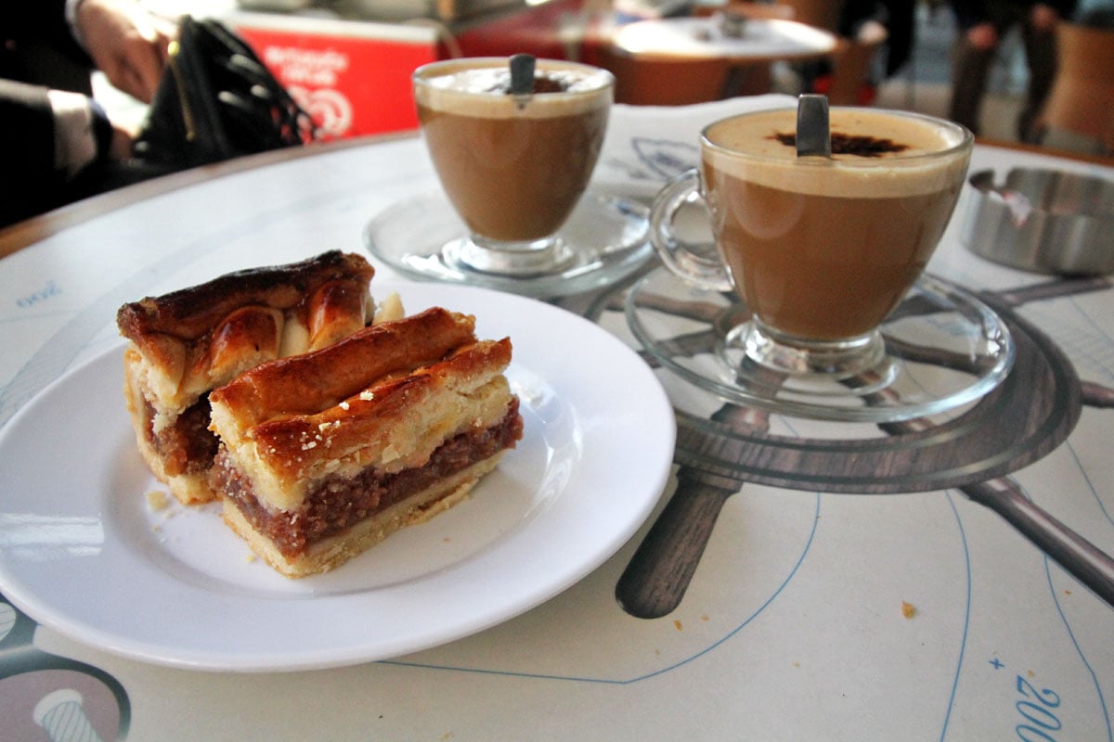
> How much distance separates the camera from the spot at pixel (328, 487)?
0.28 m
> How far does the camera sit from the glass coffee cup near (815, 229)?
0.33 m
> What's the z-distance of the spot at pixel (656, 308) from the camera?
0.40 m
> Is it more than 0.75 m from the camera to the glass saucer near (902, 385)? (Y/N)
N
> Find the depth of the pastry slice near (361, 437).
0.28 m
> How far is the spot at pixel (1040, 525) from where the picture was taken?
0.29 m
> How far are the glass coffee cup near (815, 229) and the glass saucer near (902, 385) from each other?
0.06 m
> I want to know how far the spot at pixel (1033, 560) is from the camera.
0.28 m
